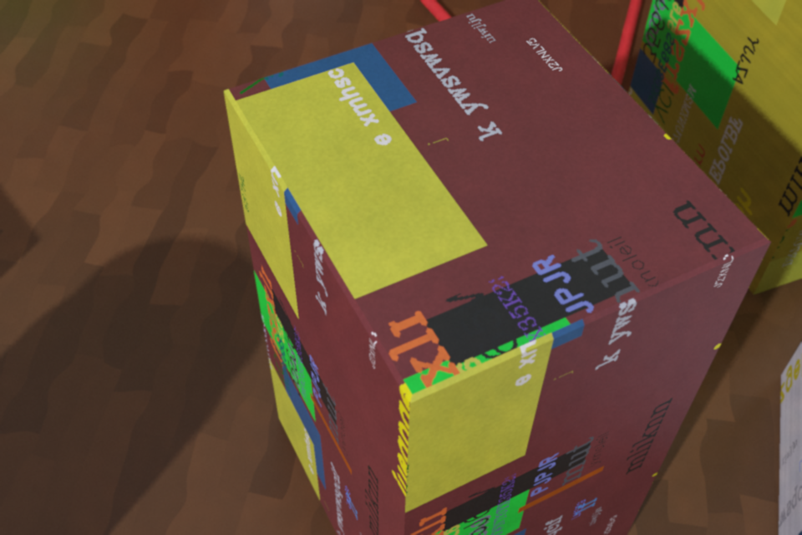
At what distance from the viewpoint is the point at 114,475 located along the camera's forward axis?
0.280 m

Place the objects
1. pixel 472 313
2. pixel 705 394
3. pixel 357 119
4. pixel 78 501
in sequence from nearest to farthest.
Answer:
pixel 472 313 < pixel 357 119 < pixel 78 501 < pixel 705 394

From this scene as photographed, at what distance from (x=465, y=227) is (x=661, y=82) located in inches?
7.67

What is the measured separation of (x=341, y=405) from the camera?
19.7cm

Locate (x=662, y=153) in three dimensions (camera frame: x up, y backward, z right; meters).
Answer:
(0.021, -0.180, 0.048)

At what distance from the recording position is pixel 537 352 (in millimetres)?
156

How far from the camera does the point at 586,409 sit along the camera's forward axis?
0.605 ft

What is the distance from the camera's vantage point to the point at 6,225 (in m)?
0.336

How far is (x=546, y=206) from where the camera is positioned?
17.2 cm

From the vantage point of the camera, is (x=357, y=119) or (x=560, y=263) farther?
(x=357, y=119)

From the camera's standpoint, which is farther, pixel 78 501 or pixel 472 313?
pixel 78 501

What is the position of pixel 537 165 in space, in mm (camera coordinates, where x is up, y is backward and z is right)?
(18, -178, 25)

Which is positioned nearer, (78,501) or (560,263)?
(560,263)

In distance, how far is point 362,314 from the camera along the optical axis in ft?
0.515

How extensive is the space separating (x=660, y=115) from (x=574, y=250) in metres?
0.195

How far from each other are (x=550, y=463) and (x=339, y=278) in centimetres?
6.5

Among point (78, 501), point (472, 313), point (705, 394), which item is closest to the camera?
point (472, 313)

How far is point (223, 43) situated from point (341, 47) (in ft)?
0.157

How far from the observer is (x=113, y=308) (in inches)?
12.43

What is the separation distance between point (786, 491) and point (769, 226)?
81mm

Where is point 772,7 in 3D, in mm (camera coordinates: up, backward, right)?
(72, -273, 103)

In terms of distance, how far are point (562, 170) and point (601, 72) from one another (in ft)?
0.094

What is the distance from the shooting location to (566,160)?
17.8 cm
